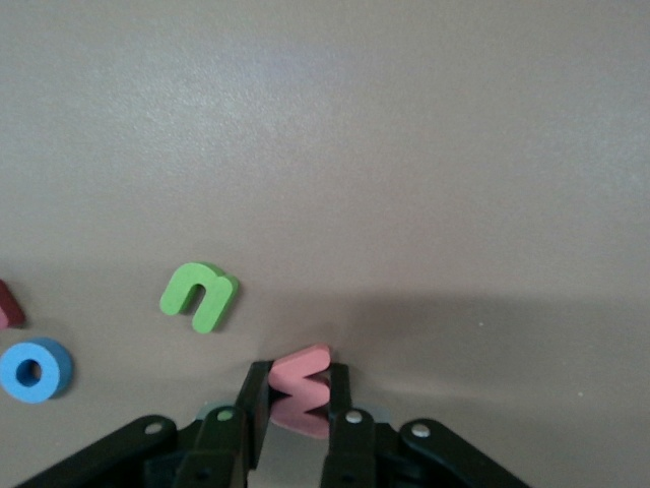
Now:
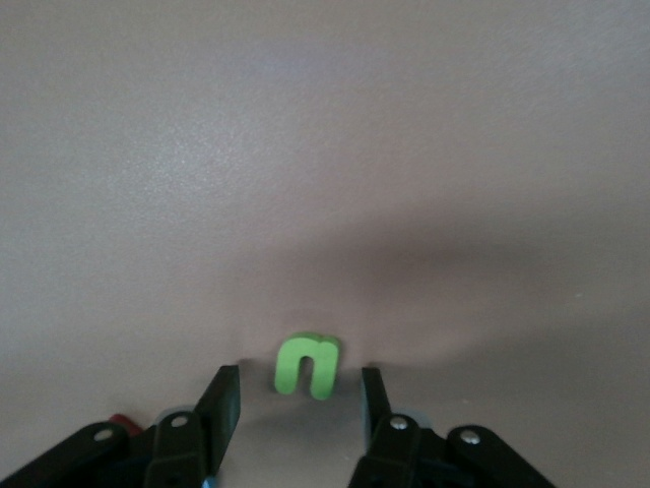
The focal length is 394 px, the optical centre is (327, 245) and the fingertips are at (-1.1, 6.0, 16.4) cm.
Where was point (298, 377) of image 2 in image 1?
[184, 302]
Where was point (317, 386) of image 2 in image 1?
[200, 317]
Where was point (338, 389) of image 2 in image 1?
[221, 330]
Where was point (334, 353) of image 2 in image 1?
[228, 291]
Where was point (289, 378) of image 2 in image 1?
[176, 300]
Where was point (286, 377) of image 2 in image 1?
[173, 298]
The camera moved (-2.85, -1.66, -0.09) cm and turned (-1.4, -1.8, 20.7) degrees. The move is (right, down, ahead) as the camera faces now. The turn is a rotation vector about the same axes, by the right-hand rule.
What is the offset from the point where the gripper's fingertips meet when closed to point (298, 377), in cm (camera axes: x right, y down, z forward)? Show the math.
In image 1: (184, 302)
Lens distortion: small
With the camera's turn undone = (184, 302) rotated by (1.4, 1.8, -20.7) degrees = (225, 336)
Parallax in x = 225 - 298 = -73 px
Pixels from centre = 225 - 327 = -102 px
Depth = (focal length * move right - pixels from centre * move ahead) / parallax = (394 * (-2.85) - (-102) * (-0.09)) / (-73) = (-1122.9 - 9.18) / (-73) = -1132.08 / (-73) = 15.5 cm
Right of the camera = (x - centre x) * depth / focal length = (298 - 327) * 15.5 / 394 = -1.1 cm
Down from the camera = (y - centre y) * depth / focal length = (377 - 245) * 15.5 / 394 = 5.2 cm
Offset = (right, down, depth) - fingertips = (-1.1, 5.2, 15.5) - (-1.1, 6.0, 16.4) = (0.0, -0.8, -0.9) cm
Between the fingers? yes
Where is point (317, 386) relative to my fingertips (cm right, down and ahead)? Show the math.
In image 1: (200, 317)
Lens distortion: small
With the camera's turn undone = (200, 317) rotated by (1.4, 1.8, -20.7) degrees = (245, 344)
Parallax in x = 245 - 317 = -72 px
Pixels from centre = 245 - 327 = -82 px
Depth = (focal length * move right - pixels from centre * move ahead) / parallax = (394 * (-2.85) - (-82) * (-0.09)) / (-72) = (-1122.9 - 7.38) / (-72) = -1130.28 / (-72) = 15.7 cm
Right of the camera = (x - centre x) * depth / focal length = (317 - 327) * 15.7 / 394 = -0.4 cm
Down from the camera = (y - centre y) * depth / focal length = (386 - 245) * 15.7 / 394 = 5.6 cm
Offset = (right, down, depth) - fingertips = (-0.4, 5.6, 15.7) - (-1.1, 6.0, 16.4) = (0.7, -0.4, -0.7) cm
Between the fingers? yes
